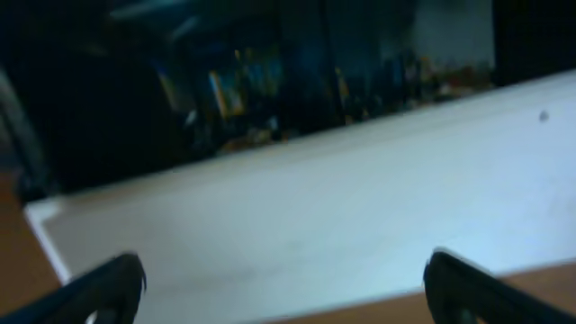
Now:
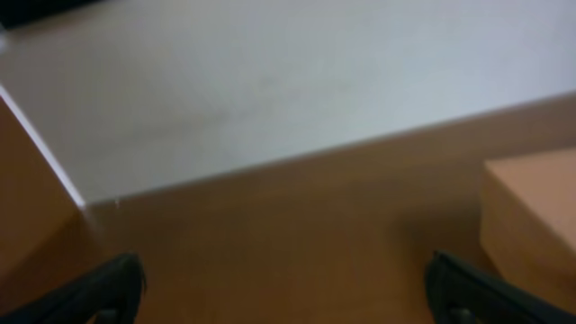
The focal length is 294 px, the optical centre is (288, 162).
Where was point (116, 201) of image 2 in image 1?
out of view
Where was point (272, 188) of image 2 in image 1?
out of view
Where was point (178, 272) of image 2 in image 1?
out of view
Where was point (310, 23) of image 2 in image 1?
[334, 201]
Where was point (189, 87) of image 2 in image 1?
[222, 250]
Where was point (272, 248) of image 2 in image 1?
out of view
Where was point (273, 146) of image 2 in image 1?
[297, 299]
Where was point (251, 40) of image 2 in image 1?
[281, 214]
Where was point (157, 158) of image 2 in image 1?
[186, 309]
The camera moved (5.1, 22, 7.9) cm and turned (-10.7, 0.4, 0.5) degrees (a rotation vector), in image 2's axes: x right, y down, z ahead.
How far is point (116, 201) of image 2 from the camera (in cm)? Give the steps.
Same point in image 1: out of view, so can't triangulate
Depth ≈ 66.8 cm
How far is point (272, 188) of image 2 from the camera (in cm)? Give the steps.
Same point in image 1: out of view, so can't triangulate
Depth ≈ 54.2 cm
